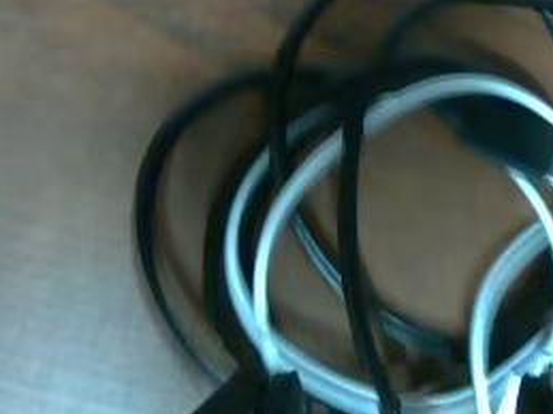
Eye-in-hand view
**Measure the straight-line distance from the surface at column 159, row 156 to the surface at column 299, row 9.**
52 mm

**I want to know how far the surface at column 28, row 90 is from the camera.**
176 mm

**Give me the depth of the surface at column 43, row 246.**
176 mm

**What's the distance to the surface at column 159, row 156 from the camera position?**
178 mm

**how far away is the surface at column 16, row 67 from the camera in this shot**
176 mm

